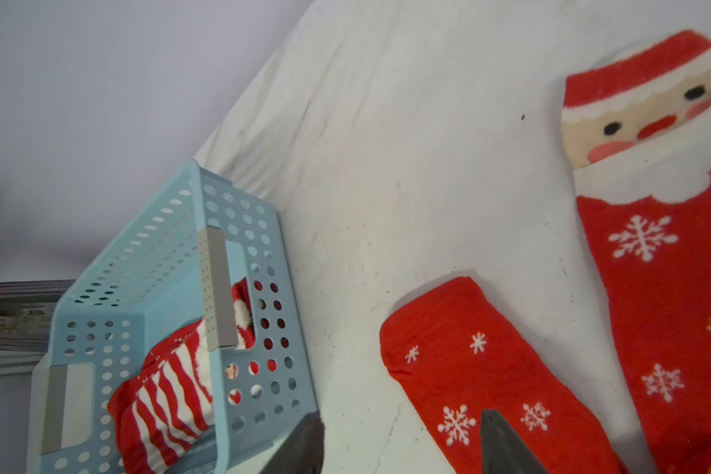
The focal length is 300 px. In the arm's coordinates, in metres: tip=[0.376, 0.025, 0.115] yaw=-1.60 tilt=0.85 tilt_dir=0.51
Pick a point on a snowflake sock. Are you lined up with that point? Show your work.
Snowflake sock: pixel (461, 360)
Where the gripper would land, going straight down: (480, 387)
Offset right in the image ≈ -0.011 m
Offset up in the image ≈ 0.014 m
Image right, in the arm's axes = (cos(yaw), sin(yaw)) = (cos(-1.60), sin(-1.60)) = (-0.029, -1.000)
Image up, in the arm's axes = (-sin(yaw), cos(yaw)) = (1.000, -0.029)
Move = offset right × image right + offset up × image up = -0.011 × (-0.029, -1.000) + 0.014 × (1.000, -0.029) = (0.014, 0.011) m
New position = tip + move = (0.376, 0.025) + (0.014, 0.011) = (0.390, 0.036) m
Distance to move = √(0.014² + 0.011²) = 0.018 m
Lined up (within 0.02 m)? 0.018 < 0.02, so yes
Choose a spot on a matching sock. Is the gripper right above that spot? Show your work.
Matching sock: pixel (161, 404)
Where the gripper would land, going straight down: (480, 387)
Offset right in the image ≈ -0.299 m
Offset up in the image ≈ -0.037 m
Image right, in the arm's axes = (cos(yaw), sin(yaw)) = (cos(-1.60), sin(-1.60)) = (-0.029, -1.000)
Image up, in the arm's axes = (-sin(yaw), cos(yaw)) = (1.000, -0.029)
Move = offset right × image right + offset up × image up = -0.299 × (-0.029, -1.000) + (-0.037) × (1.000, -0.029) = (-0.028, 0.300) m
New position = tip + move = (0.376, 0.025) + (-0.028, 0.300) = (0.348, 0.325) m
Distance to move = √((-0.028)² + 0.300²) = 0.301 m
Lined up (within 0.02 m)? 0.301 ≥ 0.02, so no
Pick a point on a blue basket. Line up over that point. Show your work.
Blue basket: pixel (158, 279)
Where the gripper would land, going straight down: (480, 387)
Offset right in the image ≈ -0.369 m
Offset up in the image ≈ 0.083 m
Image right, in the arm's axes = (cos(yaw), sin(yaw)) = (cos(-1.60), sin(-1.60)) = (-0.029, -1.000)
Image up, in the arm's axes = (-sin(yaw), cos(yaw)) = (1.000, -0.029)
Move = offset right × image right + offset up × image up = -0.369 × (-0.029, -1.000) + 0.083 × (1.000, -0.029) = (0.094, 0.367) m
New position = tip + move = (0.376, 0.025) + (0.094, 0.367) = (0.470, 0.392) m
Distance to move = √(0.094² + 0.367²) = 0.379 m
Lined up to begin with (within 0.02 m)? 0.379 ≥ 0.02, so no
